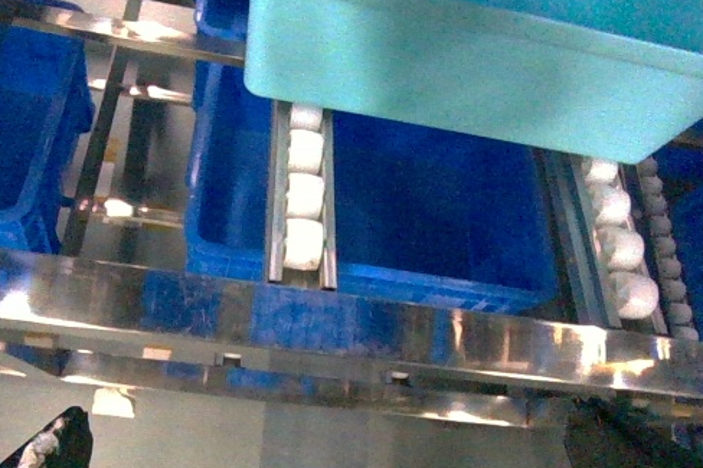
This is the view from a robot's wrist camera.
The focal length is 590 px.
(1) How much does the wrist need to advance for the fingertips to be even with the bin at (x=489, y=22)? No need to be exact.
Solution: 0.27 meters.
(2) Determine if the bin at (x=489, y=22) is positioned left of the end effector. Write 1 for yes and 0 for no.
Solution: 0
